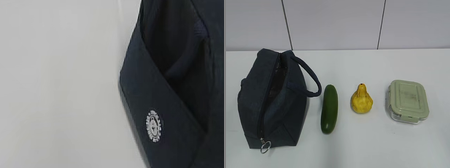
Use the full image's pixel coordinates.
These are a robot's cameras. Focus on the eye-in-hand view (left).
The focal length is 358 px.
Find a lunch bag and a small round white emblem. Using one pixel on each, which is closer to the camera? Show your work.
Lunch bag: at (211, 93), depth ≈ 26.5 cm
Small round white emblem: at (155, 125), depth ≈ 38.0 cm
Comparison: 26.5 < 38.0
Closer: lunch bag
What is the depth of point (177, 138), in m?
0.333
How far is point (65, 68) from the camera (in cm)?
53.4
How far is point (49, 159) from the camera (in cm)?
42.5
